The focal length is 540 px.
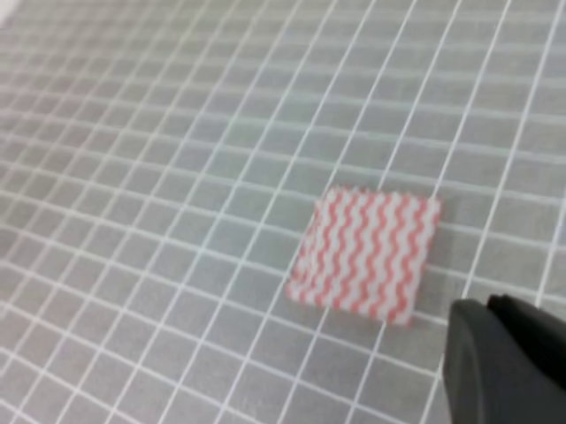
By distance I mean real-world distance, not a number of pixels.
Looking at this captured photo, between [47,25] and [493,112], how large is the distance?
725 millimetres

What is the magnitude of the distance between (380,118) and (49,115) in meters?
0.464

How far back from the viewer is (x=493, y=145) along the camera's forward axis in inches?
17.86

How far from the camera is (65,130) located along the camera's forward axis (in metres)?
0.701

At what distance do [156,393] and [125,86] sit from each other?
422 mm

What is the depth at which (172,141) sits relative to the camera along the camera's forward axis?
611 mm

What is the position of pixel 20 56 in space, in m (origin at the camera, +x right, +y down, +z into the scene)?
(-0.398, -0.269, 0.854)

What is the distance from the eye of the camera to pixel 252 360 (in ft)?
1.410

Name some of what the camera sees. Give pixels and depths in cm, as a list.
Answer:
- pink towel (368, 254): 43.7 cm
- grey gridded counter (159, 158): 60.5 cm

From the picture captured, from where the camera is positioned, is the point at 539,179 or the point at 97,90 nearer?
the point at 539,179

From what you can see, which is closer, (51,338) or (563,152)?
(563,152)

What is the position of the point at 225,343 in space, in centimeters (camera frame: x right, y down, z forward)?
(-4.0, 9.7, 44.8)

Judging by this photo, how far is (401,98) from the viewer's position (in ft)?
1.699

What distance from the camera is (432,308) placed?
0.400m

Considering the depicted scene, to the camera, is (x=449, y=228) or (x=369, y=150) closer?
(x=449, y=228)

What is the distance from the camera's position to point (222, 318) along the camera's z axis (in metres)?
0.462

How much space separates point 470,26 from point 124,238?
404mm

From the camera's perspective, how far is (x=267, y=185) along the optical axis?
523 millimetres
